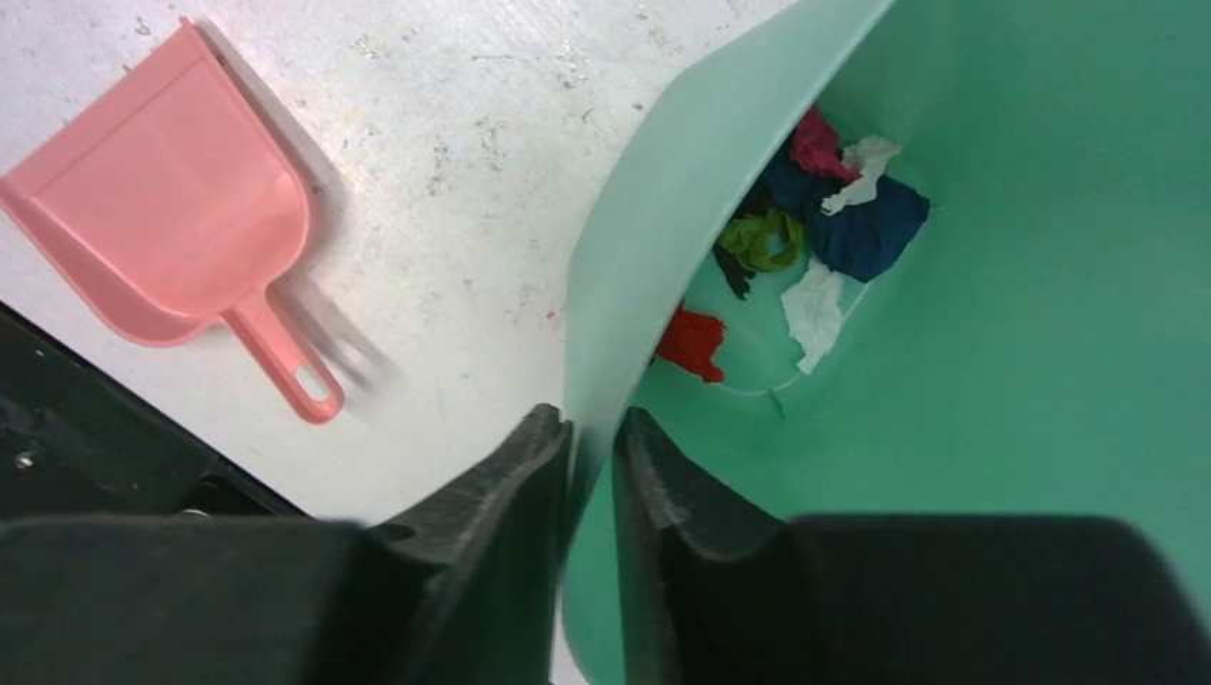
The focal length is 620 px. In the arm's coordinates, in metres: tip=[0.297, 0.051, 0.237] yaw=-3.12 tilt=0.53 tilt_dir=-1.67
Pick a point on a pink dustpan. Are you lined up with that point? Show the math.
Pink dustpan: pixel (157, 203)
Spot straight below the gripper: (564, 240)
Error right in the picture ≈ -0.226 m
Error up in the picture ≈ 0.024 m
Picture right, in the arm's axes = (cos(yaw), sin(yaw)) = (cos(-3.12), sin(-3.12)) = (-1.000, -0.022)
Picture up, in the arm's axes = (-sin(yaw), cos(yaw)) = (0.022, -1.000)
Move = error right × picture right + error up × picture up = -0.226 × (-1.000, -0.022) + 0.024 × (0.022, -1.000) = (0.227, -0.019) m
Goal = tip + move = (0.297, 0.051) + (0.227, -0.019) = (0.524, 0.032) m
Distance to move = √(0.227² + (-0.019)²) = 0.228 m
Lined up (within 0.02 m)? 0.228 ≥ 0.02, so no
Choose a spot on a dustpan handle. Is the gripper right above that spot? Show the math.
Dustpan handle: pixel (283, 353)
Spot straight below the gripper: (564, 240)
Error right in the picture ≈ -0.155 m
Error up in the picture ≈ -0.053 m
Picture right, in the arm's axes = (cos(yaw), sin(yaw)) = (cos(-3.12), sin(-3.12)) = (-1.000, -0.022)
Picture up, in the arm's axes = (-sin(yaw), cos(yaw)) = (0.022, -1.000)
Move = error right × picture right + error up × picture up = -0.155 × (-1.000, -0.022) + (-0.053) × (0.022, -1.000) = (0.154, 0.056) m
Goal = tip + move = (0.297, 0.051) + (0.154, 0.056) = (0.451, 0.107) m
Distance to move = √(0.154² + 0.056²) = 0.164 m
Lined up (within 0.02 m)? 0.164 ≥ 0.02, so no
